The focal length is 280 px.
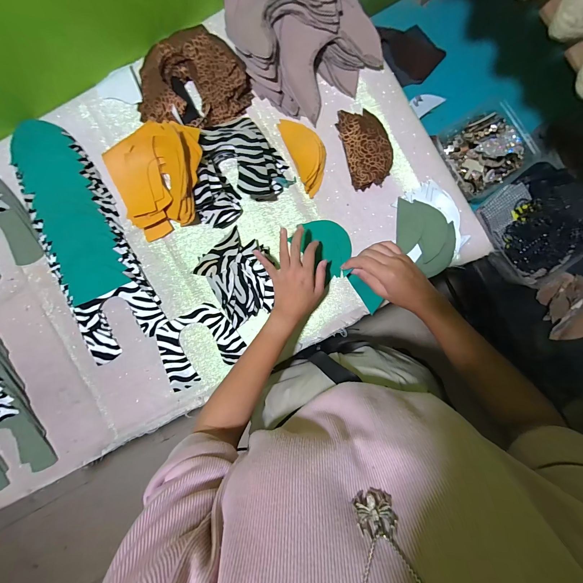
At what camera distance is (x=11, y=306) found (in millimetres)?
523

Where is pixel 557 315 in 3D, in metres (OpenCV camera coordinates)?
(0.553, 0.049, 0.575)

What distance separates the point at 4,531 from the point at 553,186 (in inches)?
89.59

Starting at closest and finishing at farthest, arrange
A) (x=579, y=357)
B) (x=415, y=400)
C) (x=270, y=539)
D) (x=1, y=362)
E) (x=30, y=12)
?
(x=270, y=539), (x=415, y=400), (x=30, y=12), (x=1, y=362), (x=579, y=357)

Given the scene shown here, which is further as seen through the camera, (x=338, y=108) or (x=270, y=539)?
(x=338, y=108)

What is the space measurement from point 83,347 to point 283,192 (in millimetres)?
469

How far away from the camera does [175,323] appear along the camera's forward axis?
51.2 cm

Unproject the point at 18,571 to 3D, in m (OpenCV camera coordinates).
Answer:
(-1.250, 1.283, 1.268)

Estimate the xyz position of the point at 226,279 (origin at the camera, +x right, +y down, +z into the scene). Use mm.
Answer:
(-115, -21, 492)

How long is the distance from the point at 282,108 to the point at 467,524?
588 mm

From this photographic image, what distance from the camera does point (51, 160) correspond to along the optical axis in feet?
1.68

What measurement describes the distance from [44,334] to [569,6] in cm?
94.0

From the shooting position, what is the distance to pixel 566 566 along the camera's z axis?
0.15 meters

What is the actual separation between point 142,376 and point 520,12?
106.2cm

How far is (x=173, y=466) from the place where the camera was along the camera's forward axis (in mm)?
281

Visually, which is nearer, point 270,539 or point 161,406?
point 270,539

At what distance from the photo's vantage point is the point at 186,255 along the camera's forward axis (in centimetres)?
51.6

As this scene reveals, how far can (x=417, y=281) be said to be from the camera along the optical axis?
368mm

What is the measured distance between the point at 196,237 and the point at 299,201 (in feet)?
0.67

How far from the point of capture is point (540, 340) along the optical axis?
59.8cm

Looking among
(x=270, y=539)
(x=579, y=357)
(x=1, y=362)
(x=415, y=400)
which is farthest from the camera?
(x=579, y=357)

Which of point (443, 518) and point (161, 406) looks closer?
point (443, 518)

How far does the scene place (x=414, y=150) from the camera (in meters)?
0.49
